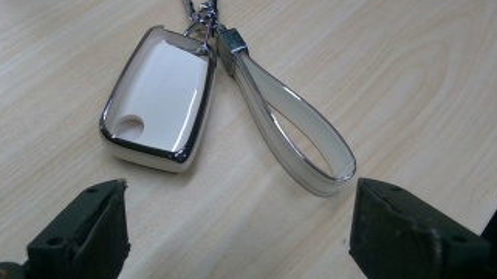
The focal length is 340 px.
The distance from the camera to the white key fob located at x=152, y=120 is 14.2 cm.
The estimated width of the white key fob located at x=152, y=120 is 4.1 cm.
